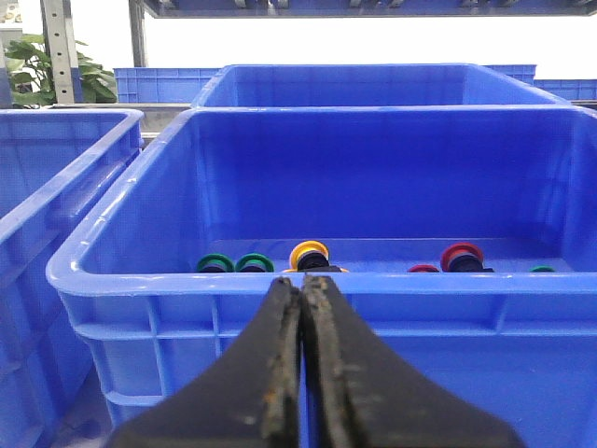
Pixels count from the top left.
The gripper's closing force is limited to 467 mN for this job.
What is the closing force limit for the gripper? The closing force limit is 467 mN.
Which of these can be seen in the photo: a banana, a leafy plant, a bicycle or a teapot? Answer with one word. Plant
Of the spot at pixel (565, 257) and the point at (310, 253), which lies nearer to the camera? the point at (310, 253)
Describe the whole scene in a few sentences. A large blue plastic bin sits in front of the camera with a few small round items in green, yellow-orange and red, some with black parts, lying inside it. More blue bins are to the left and behind it, along with metal posts and some green leaves at the upper left. Dark gripper fingers reach in from the bottom of the view.
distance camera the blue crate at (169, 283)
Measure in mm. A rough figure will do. about 207 mm
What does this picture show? It shows a dark gripper in front of a blue plastic bin that holds a few small, colourful round objects.
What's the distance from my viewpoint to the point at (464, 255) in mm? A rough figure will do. about 419 mm
